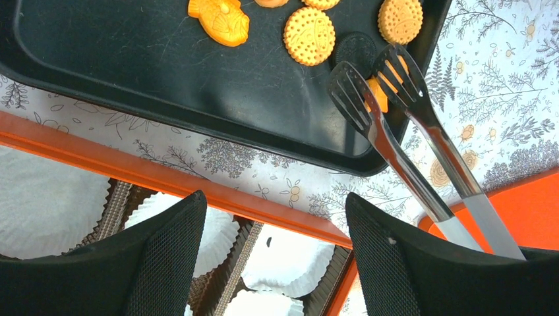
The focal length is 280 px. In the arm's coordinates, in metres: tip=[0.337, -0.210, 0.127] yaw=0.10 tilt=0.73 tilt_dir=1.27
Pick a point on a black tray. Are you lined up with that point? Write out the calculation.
Black tray: pixel (132, 72)
Going straight down, the gripper lands at: (234, 155)
Error right in the image ≈ -0.079 m
Error up in the image ≈ 0.070 m
Image right, in the arm's axes = (cos(yaw), sin(yaw)) = (cos(0.10), sin(0.10)) = (0.995, 0.100)
Image up, in the arm's axes = (-sin(yaw), cos(yaw)) = (-0.100, 0.995)
Move = error right × image right + error up × image up = -0.079 × (0.995, 0.100) + 0.070 × (-0.100, 0.995) = (-0.086, 0.062) m
Target = tip + move = (0.337, -0.210) + (-0.086, 0.062) = (0.251, -0.148) m
Length of the move = √((-0.086)² + 0.062²) = 0.106 m
Lined up (within 0.02 m)? 0.106 ≥ 0.02, so no
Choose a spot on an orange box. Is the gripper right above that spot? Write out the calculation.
Orange box: pixel (80, 153)
Going straight down, the gripper lands at: (234, 155)
Error right in the image ≈ -0.109 m
Error up in the image ≈ 0.015 m
Image right, in the arm's axes = (cos(yaw), sin(yaw)) = (cos(0.10), sin(0.10)) = (0.995, 0.100)
Image up, in the arm's axes = (-sin(yaw), cos(yaw)) = (-0.100, 0.995)
Move = error right × image right + error up × image up = -0.109 × (0.995, 0.100) + 0.015 × (-0.100, 0.995) = (-0.110, 0.004) m
Target = tip + move = (0.337, -0.210) + (-0.110, 0.004) = (0.227, -0.206) m
Length of the move = √((-0.110)² + 0.004²) = 0.110 m
Lined up (within 0.02 m)? 0.110 ≥ 0.02, so no
